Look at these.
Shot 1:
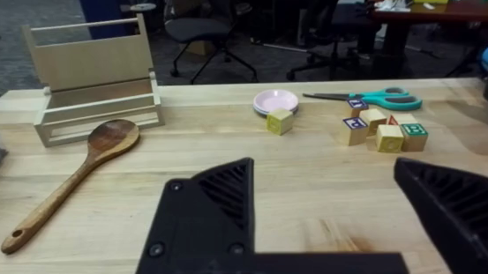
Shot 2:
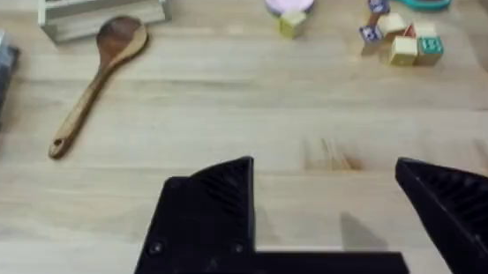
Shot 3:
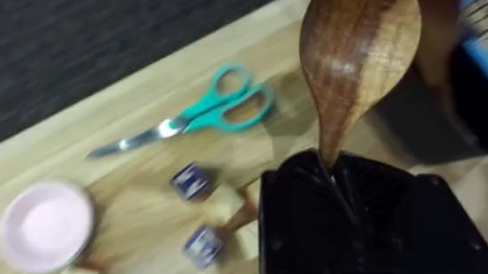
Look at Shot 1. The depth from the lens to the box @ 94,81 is 60.7 centimeters.
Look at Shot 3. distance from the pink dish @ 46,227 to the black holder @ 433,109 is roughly 37.2 centimeters
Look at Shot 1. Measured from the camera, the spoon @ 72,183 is 42.7 centimeters away.
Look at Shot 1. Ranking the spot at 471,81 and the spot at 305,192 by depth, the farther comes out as the spot at 471,81.
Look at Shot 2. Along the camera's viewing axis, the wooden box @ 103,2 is 50.6 centimeters out.
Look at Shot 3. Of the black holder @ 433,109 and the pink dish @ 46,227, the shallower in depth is the black holder.
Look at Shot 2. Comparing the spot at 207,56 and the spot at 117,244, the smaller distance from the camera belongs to the spot at 117,244.
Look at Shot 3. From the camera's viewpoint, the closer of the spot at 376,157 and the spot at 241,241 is the spot at 241,241.
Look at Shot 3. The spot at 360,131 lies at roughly 38.4 centimeters from the camera.
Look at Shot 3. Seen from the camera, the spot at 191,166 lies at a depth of 32.2 centimeters.
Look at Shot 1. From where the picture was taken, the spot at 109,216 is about 39.1 centimeters away.
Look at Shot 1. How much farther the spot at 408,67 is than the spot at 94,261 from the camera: 238.3 centimeters.
